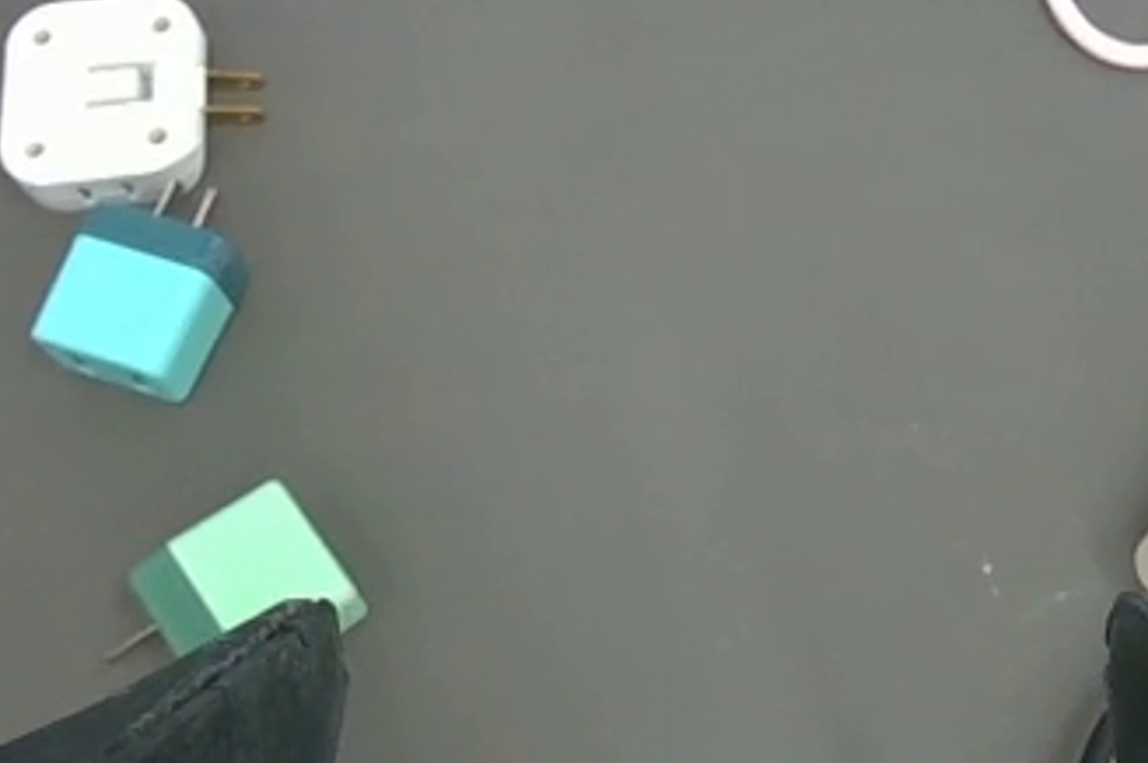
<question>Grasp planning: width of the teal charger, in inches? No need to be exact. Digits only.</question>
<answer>2</answer>
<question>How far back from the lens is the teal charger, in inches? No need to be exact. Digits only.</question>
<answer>15</answer>
